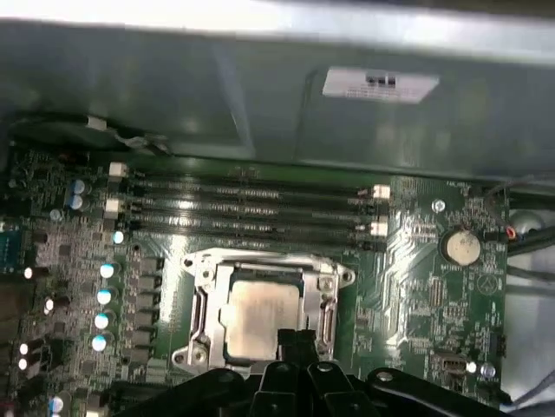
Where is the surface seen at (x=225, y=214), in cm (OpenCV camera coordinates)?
(-2.9, 0.1, 20.3)

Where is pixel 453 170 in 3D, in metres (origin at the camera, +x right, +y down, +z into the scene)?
(0.100, -0.023, 0.192)

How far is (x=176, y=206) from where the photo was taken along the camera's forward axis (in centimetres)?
20.3

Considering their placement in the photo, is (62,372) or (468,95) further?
(62,372)

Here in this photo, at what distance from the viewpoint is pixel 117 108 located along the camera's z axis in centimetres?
14.1

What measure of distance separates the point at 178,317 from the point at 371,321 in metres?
0.113

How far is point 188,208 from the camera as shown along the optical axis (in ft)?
0.667

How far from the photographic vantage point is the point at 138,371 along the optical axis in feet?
0.652

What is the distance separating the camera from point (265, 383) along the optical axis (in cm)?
10.2

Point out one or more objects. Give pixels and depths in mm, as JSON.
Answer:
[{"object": "round coin battery", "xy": [461, 248], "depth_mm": 199}, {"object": "cpu cover", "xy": [261, 267], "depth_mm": 200}]

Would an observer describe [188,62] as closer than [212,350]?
Yes

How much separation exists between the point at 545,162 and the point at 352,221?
0.310 feet

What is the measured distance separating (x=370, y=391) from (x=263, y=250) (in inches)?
4.24

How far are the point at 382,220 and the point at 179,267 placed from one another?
0.119 m

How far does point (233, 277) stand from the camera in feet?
0.650

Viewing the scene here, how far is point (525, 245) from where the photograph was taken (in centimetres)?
21.4

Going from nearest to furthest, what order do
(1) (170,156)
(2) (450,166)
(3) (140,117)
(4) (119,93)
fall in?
(4) (119,93) → (3) (140,117) → (2) (450,166) → (1) (170,156)

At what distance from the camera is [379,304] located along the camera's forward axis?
0.202m
